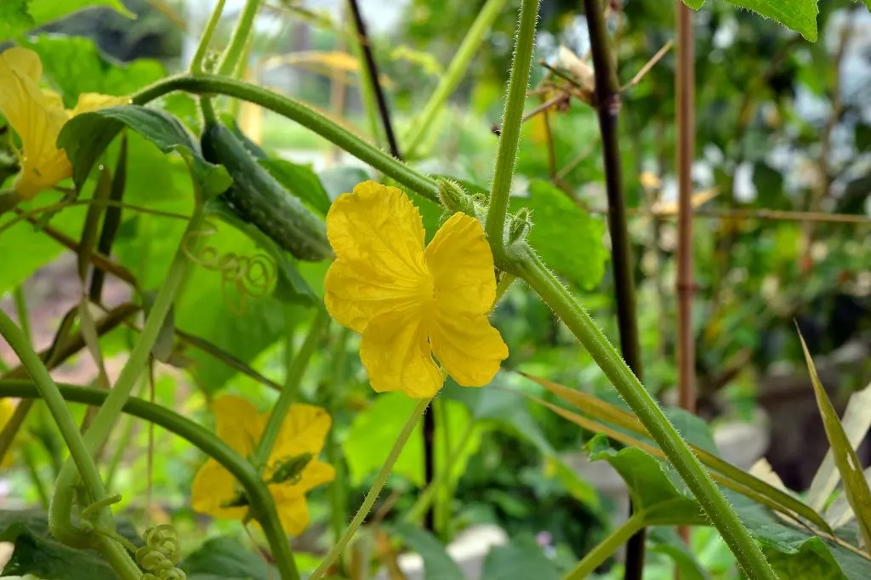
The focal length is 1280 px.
Prompt: What would you say the width of the young cucumber fruit seen at (265, 197) is (inches)? Answer in JSON.
Response: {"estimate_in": 0.5}

Prompt: How wide is the coiled tendril seen at (233, 269) from the gripper's point of view (inches)? Answer in JSON.
Response: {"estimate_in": 0.5}

Prompt: The small yellow flower seen at (412, 292) — how long is it (inches)? Answer in JSON.
Response: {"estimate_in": 1.9}

Prompt: How long is the coiled tendril seen at (233, 269) physically (inches)? Answer in JSON.
Response: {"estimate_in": 1.1}

Prompt: Is the small yellow flower seen at (412, 292) nearer the camera than the young cucumber fruit seen at (265, 197), or is it the reverse? Answer in JSON.
Response: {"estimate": "small yellow flower"}

